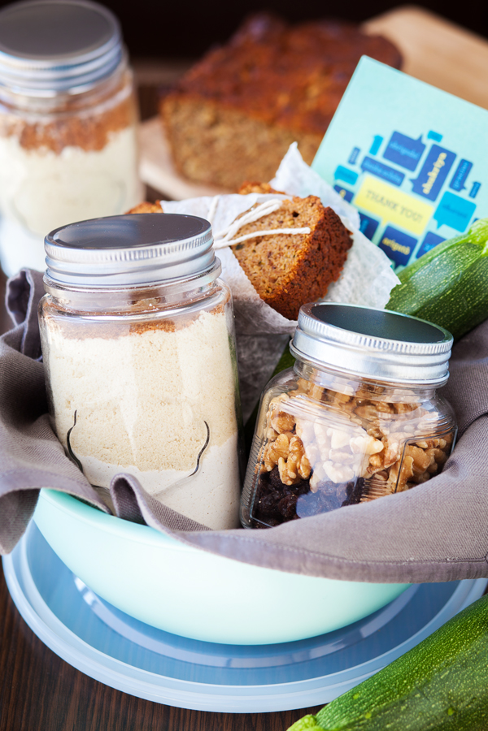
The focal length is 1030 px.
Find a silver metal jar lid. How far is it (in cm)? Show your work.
Position in the image: (128, 250)
Edges: (45, 257), (211, 244)
Span in pixels = √((211 − 45)² + (257 − 244)²) = 167 px
Actual span ≈ 7.0 cm
Depth = focal length × actual span ÷ span in pixels = 1030 × 7.0 ÷ 167 = 43.2 cm
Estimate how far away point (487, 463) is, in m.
0.44
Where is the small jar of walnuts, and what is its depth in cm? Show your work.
Position in the image: (350, 415)
Edges: (252, 527), (429, 322)
Span in pixels = √((429 − 252)² + (527 − 322)²) = 271 px
Actual span ≈ 11.5 cm
Depth = focal length × actual span ÷ span in pixels = 1030 × 11.5 ÷ 271 = 43.7 cm
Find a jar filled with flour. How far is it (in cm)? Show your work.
Position in the image: (145, 360)
Edges: (106, 218), (201, 523)
Span in pixels = √((201 − 106)² + (523 − 218)²) = 319 px
Actual span ≈ 13.8 cm
Depth = focal length × actual span ÷ span in pixels = 1030 × 13.8 ÷ 319 = 44.6 cm
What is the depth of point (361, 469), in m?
0.43
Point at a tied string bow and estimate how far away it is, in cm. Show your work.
Position in the image: (246, 219)
Edges: (211, 223), (307, 226)
Span in pixels = √((307 − 211)² + (226 − 223)²) = 96 px
Actual span ≈ 4.7 cm
Depth = focal length × actual span ÷ span in pixels = 1030 × 4.7 ÷ 96 = 50.4 cm
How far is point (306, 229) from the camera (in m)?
0.48
